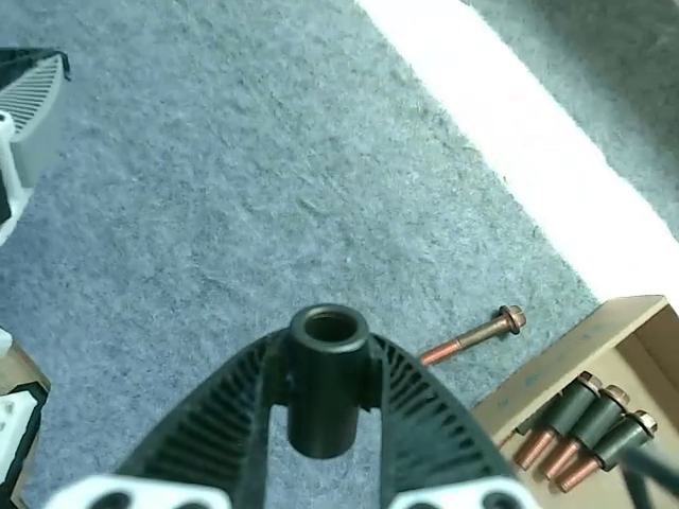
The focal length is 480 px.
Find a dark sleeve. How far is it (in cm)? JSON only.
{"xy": [325, 399], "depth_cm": 11.4}
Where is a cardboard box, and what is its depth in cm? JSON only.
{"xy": [594, 329], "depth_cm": 30.2}
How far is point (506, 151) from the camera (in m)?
0.34
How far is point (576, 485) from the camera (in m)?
0.31
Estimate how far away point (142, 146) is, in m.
0.31
